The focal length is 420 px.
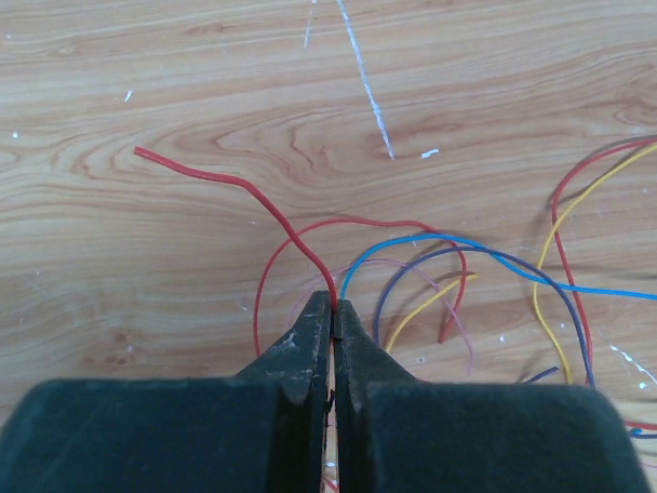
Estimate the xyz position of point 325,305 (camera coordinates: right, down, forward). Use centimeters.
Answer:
(-0.1, 1.9, 13.5)

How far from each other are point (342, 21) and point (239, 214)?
0.400 feet

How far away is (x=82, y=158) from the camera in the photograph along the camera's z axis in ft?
0.738

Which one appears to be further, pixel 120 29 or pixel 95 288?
pixel 120 29

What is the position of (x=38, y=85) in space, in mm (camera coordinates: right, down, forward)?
(-161, -89, 235)

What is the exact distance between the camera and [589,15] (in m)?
0.228

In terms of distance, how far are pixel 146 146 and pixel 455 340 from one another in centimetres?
18.6

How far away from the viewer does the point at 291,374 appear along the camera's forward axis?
0.081 meters

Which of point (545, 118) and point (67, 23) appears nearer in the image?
point (545, 118)

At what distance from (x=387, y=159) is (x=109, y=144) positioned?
0.148 meters

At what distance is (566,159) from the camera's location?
213 mm

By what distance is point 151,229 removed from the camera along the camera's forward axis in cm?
21.5

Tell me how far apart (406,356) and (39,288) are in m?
0.186

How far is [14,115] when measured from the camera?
9.12 inches

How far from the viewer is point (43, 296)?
0.211 metres

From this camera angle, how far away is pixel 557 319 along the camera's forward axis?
0.647ft

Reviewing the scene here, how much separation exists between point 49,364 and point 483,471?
9.13 inches

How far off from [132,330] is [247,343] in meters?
0.058

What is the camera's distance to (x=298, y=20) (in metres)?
0.235

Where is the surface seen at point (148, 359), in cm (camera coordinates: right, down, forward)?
(-8.7, 5.5, 20.2)
